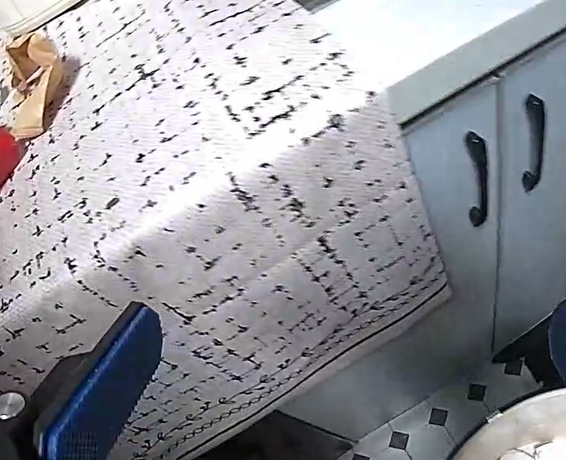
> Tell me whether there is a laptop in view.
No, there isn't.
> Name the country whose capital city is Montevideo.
Uruguay
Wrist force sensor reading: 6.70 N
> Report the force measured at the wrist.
The wrist force sensor reads 6.70 N.
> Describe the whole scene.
A surface is draped with a white cloth covered in broken black lines, with a crumpled tan item and part of something red near the left edge. To the right are pale cabinets with dark handles above a floor of light tiles with dark diamonds. A round, pale-rimmed container is partly visible in the lower right corner, and a blue gripper finger reaches in from the lower left.
> Where along the depth axis is the surface at <328, 308>, counting from the camera? Report lengths in cm.
38.9 centimetres.
> Give me the depth of the surface at <231, 317>. Report lengths in cm.
34.1 centimetres.
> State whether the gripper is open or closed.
The gripper looks open.
> In terms of distance from the camera, does the surface at <286, 432> exceed the round bin located at <462, 453>?
Yep.
